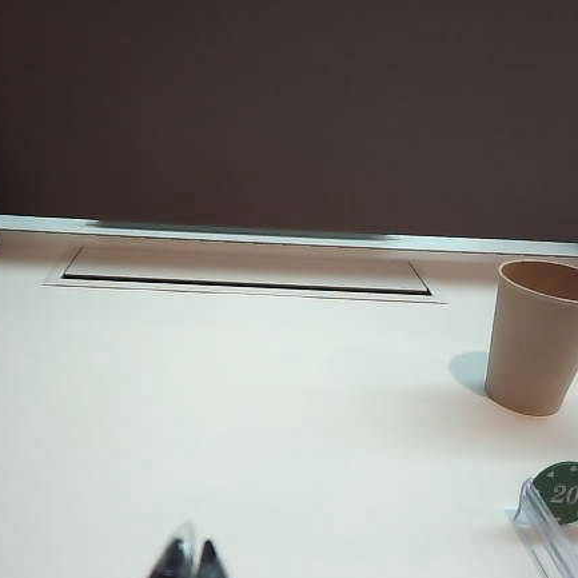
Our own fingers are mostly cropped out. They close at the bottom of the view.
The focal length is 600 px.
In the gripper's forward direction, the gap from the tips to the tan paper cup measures 27.8 centimeters.
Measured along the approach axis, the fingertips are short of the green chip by 17.7 centimeters.
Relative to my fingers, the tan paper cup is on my right.
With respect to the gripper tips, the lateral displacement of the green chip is 17.6 centimeters right.
